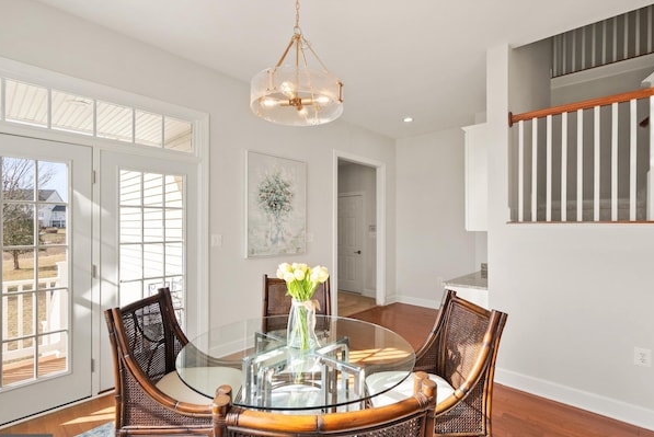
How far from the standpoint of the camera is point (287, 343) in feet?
5.82

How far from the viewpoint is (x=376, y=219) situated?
599 cm

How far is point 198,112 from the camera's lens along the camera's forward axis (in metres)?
3.08

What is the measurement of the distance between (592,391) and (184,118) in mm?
3826

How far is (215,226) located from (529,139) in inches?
117

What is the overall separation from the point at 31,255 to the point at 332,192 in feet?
10.1

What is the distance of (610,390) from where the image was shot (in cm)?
231

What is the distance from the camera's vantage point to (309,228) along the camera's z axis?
4175 millimetres

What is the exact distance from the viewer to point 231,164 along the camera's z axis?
334 cm

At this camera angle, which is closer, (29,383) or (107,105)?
(29,383)

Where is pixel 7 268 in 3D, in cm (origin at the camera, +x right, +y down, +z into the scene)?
(-201, 32, 214)

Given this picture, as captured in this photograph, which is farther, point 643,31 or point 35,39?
point 643,31

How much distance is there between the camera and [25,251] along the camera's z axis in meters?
2.21

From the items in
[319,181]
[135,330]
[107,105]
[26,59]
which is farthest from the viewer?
[319,181]

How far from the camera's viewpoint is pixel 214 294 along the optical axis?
10.4ft

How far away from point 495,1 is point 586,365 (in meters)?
2.59

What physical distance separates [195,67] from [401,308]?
421 centimetres

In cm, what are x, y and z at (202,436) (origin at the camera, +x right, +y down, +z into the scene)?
(-52, 91, 141)

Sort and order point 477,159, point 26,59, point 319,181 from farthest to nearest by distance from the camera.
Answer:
point 319,181
point 477,159
point 26,59

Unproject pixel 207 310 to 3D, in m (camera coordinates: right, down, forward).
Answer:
(-1.09, 0.84, 3.10)

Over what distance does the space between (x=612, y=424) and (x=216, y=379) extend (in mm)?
2542

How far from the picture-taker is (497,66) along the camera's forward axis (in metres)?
2.88

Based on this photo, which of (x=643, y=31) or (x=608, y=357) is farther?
(x=643, y=31)
